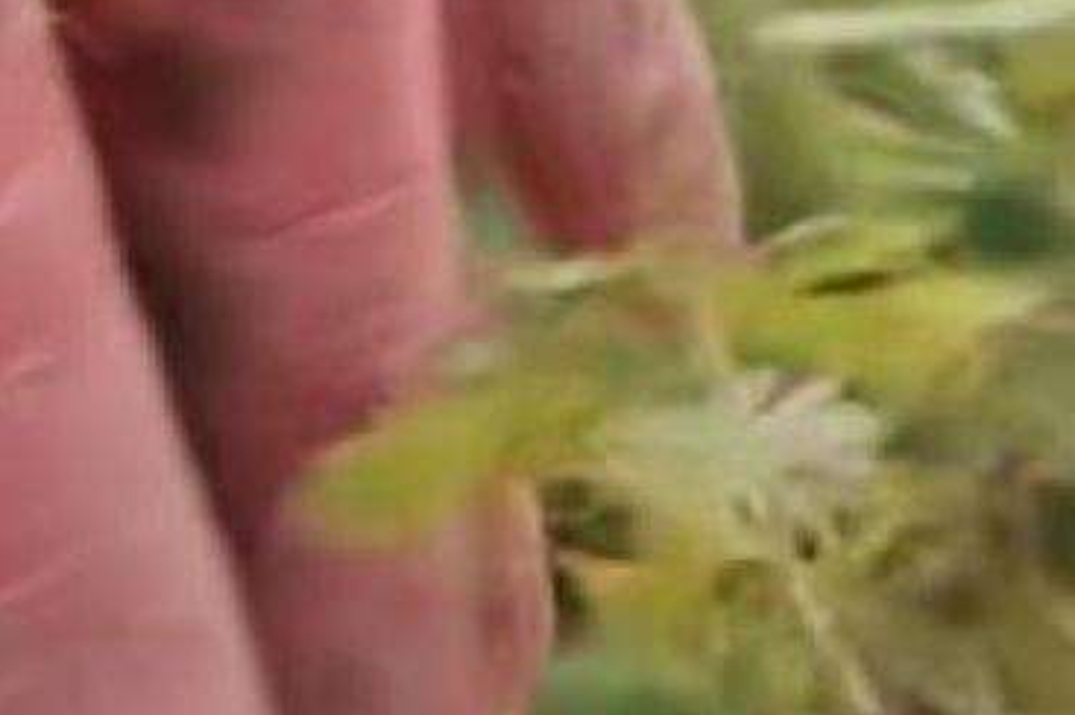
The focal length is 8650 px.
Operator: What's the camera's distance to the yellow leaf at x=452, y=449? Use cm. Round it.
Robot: I'd estimate 66 centimetres.
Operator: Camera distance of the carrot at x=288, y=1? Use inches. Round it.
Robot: Maybe 29 inches.
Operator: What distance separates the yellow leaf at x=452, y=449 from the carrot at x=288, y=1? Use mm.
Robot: ~77 millimetres
